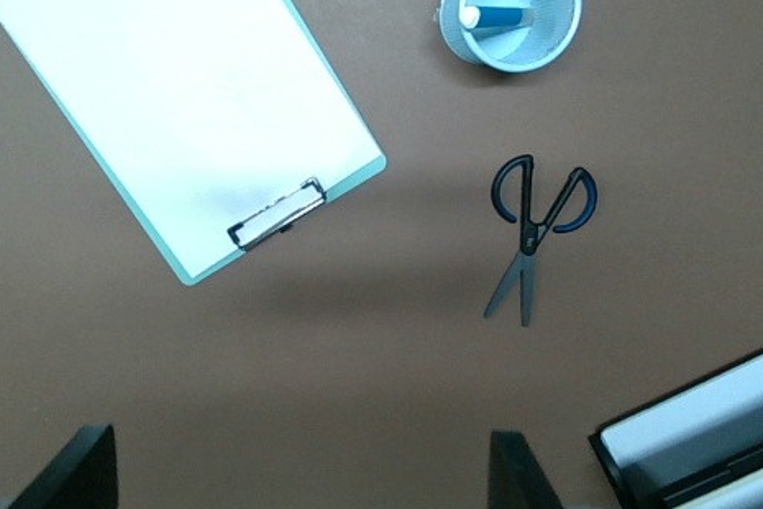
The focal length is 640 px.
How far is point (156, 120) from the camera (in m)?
0.562
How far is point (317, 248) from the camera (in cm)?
59.2
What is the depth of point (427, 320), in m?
0.610
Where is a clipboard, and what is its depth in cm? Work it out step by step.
Location: (155, 22)
Edge pixels: (86, 143), (293, 5)
Apparent span = √((293 − 86)² + (143 − 5)²) = 249 px
Physical span ≈ 22.1 cm
Depth = focal length × physical span ÷ apparent span = 640 × 22.1 ÷ 249 = 56.8 cm
